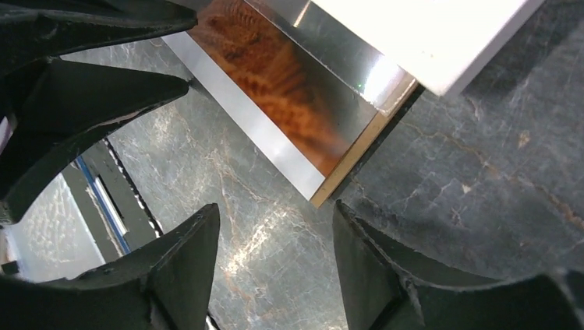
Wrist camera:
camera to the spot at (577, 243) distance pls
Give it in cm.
11 cm
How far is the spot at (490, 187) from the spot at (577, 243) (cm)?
3 cm
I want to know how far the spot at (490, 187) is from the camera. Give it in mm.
120 mm
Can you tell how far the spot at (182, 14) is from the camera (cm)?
17 cm
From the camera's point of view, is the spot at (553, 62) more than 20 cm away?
nope
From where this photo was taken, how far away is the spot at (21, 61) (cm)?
12 cm
